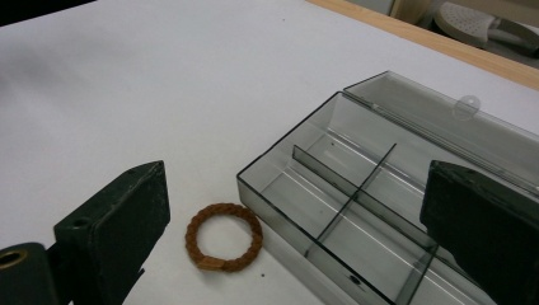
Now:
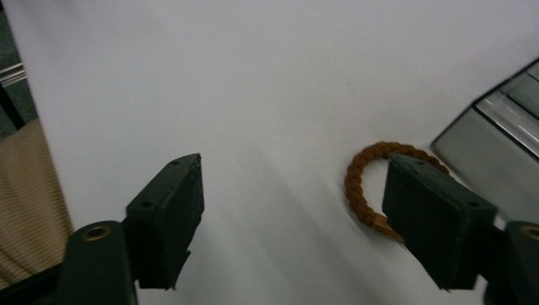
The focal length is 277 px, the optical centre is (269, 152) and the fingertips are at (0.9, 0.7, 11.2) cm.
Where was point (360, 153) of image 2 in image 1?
[196, 215]
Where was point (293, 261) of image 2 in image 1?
out of view
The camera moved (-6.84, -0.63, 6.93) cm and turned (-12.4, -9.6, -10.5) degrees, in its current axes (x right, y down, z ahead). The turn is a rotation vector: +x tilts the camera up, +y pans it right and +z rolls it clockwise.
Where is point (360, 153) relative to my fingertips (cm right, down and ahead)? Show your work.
In image 1: (196, 215)
Lens distortion: small
Corrected for the turn = (196, 215) rotated by (12.4, 9.6, 10.5) degrees = (241, 144)
Shift in x = 241 - 360 = -119 px
Pixels from centre = 241 - 269 = -28 px
Depth = (focal length · move right - pixels from centre · move ahead) / shift = (277 · (-6.84) - (-28) · 6.93) / (-119) = (-1894.68 - (-194.04)) / (-119) = -1700.64 / (-119) = 14.3 cm
Right of the camera = (x - centre x) · depth / focal length = (360 - 269) · 14.3 / 277 = 4.7 cm
Down from the camera = (y - centre y) · depth / focal length = (153 - 152) · 14.3 / 277 = 0.1 cm
From the fingertips = (right, down, depth) - fingertips = (4.7, 0.1, 14.3) - (0.9, 0.7, 11.2) = (3.8, -0.6, 3.1) cm
Between the fingers? no
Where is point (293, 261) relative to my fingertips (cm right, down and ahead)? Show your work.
In image 1: out of view, so can't triangulate
Estimated depth ≈ 12.4 cm
Right of the camera = (x - centre x) · depth / focal length = (293 - 269) · 12.4 / 277 = 1.1 cm
Down from the camera = (y - centre y) · depth / focal length = (261 - 152) · 12.4 / 277 = 4.9 cm
From the fingertips = (right, down, depth) - fingertips = (1.1, 4.9, 12.4) - (0.9, 0.7, 11.2) = (0.2, 4.2, 1.2) cm
Between the fingers? no
